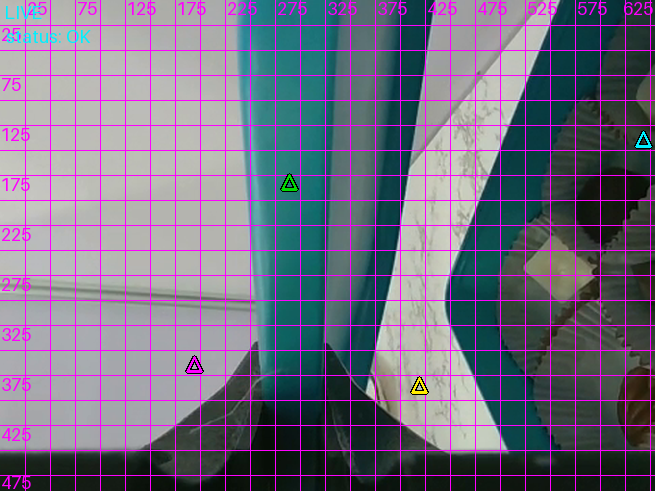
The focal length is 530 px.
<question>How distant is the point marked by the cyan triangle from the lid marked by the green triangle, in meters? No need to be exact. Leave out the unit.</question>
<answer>0.19</answer>
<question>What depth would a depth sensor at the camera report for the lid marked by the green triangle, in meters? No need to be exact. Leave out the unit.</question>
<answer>0.08</answer>
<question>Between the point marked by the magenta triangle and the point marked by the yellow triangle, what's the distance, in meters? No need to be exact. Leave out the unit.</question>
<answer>0.73</answer>
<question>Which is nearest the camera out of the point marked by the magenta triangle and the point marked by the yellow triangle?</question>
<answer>point marked by the yellow triangle</answer>
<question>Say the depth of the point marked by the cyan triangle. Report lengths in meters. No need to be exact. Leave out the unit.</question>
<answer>0.21</answer>
